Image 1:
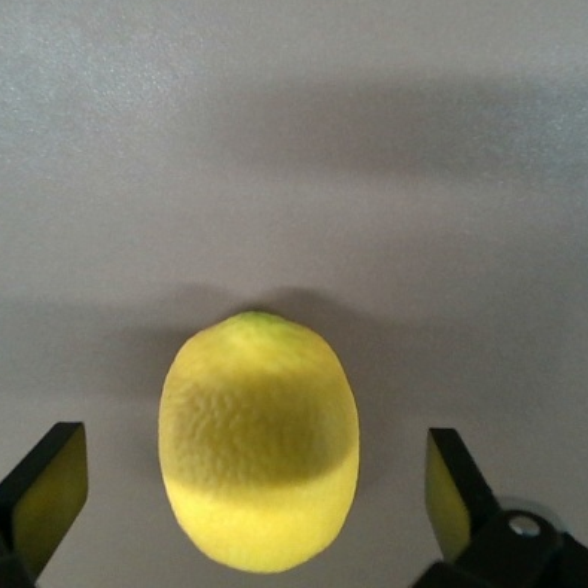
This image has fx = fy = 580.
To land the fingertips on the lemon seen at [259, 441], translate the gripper 0.0 inches right, 0.3 inches up and 0.2 inches back.
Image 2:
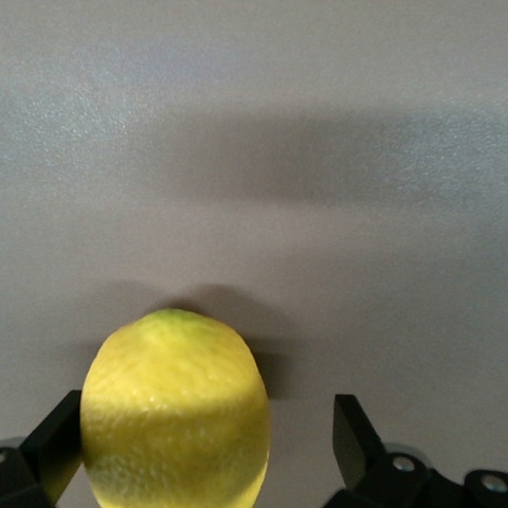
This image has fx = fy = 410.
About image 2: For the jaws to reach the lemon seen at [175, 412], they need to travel 0.3 inches left, 0.9 inches up and 1.8 inches back.
